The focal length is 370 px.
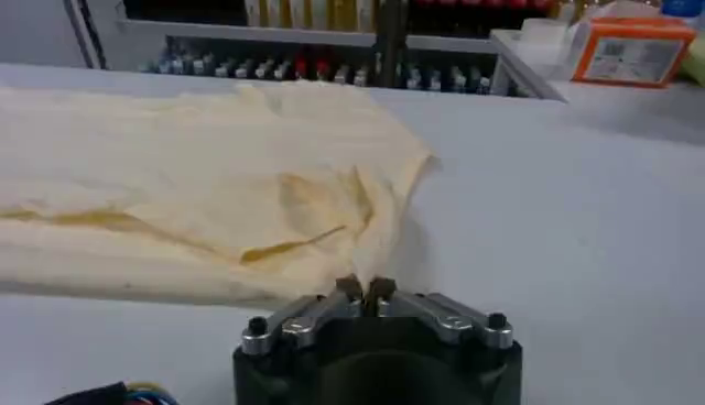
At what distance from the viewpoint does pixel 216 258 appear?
0.806 feet

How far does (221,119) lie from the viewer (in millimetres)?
427

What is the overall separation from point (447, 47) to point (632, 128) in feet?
2.667

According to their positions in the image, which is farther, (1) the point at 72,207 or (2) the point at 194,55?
(2) the point at 194,55

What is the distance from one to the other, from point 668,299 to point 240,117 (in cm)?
42.6

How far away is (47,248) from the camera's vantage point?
244 millimetres

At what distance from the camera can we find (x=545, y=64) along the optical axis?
70.3cm

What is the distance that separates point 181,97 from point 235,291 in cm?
35.0

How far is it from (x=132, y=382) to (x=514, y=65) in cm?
83.5

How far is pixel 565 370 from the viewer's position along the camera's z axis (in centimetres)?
18.9

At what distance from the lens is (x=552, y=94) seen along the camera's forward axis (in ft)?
1.905

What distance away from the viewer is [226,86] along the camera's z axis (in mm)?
521

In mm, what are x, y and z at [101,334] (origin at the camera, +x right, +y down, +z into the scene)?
(-137, 67, 194)

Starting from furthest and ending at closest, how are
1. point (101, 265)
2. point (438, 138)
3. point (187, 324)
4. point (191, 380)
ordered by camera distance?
point (438, 138)
point (101, 265)
point (187, 324)
point (191, 380)

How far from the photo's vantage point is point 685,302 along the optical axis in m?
0.230

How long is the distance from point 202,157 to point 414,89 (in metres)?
1.032

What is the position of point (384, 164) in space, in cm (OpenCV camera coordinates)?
(2.7, -4.3, 35.2)

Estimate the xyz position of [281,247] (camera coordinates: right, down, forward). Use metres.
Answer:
(-0.052, 0.026, 0.254)

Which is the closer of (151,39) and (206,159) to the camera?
(206,159)

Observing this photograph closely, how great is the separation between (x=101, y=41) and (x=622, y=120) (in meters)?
1.484

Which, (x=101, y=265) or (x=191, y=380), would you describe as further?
(x=101, y=265)

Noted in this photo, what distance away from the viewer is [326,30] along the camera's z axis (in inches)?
46.85

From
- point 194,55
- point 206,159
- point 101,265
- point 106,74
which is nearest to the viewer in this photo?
point 101,265
